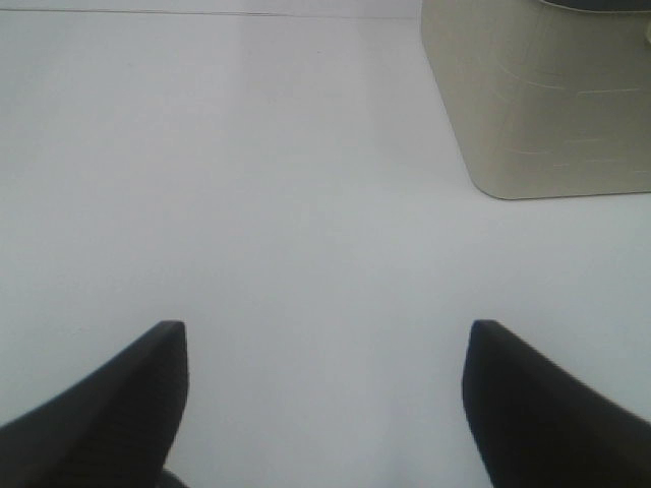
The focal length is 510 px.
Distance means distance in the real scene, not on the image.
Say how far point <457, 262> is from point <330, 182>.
~13.9 cm
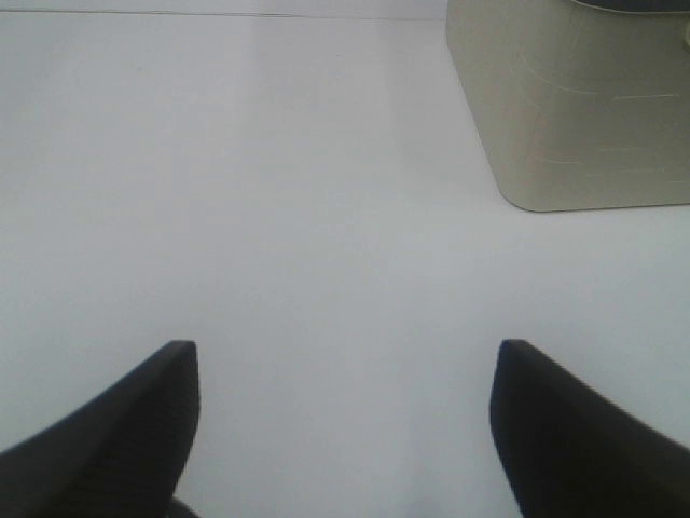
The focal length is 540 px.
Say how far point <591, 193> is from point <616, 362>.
~14.8 cm
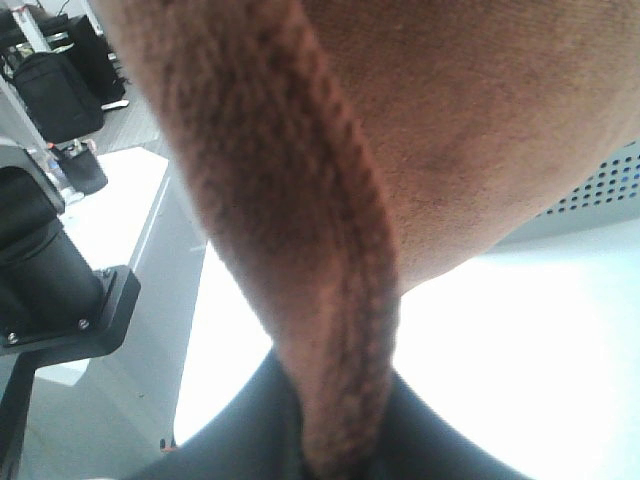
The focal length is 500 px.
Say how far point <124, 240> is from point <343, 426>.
~133.4 cm
